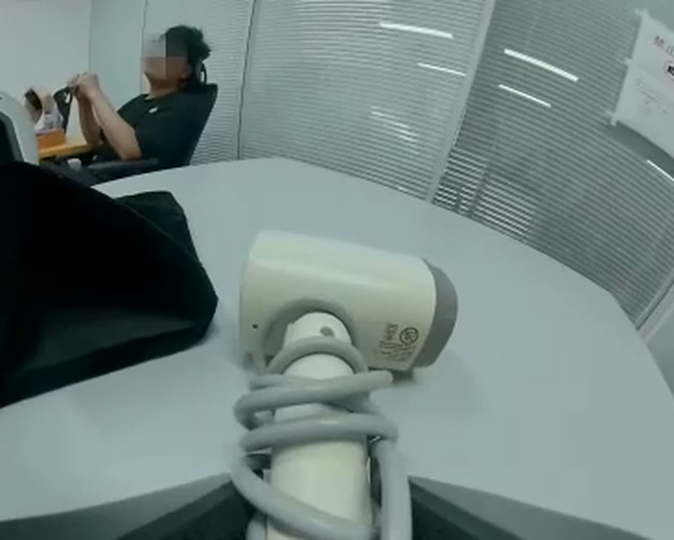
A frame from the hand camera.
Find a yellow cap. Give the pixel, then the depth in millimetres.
The camera can't see the yellow cap from here.
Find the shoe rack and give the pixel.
I can't tell, because I don't see any shoe rack.
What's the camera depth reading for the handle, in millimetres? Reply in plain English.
It's roughly 68 mm from the lens.
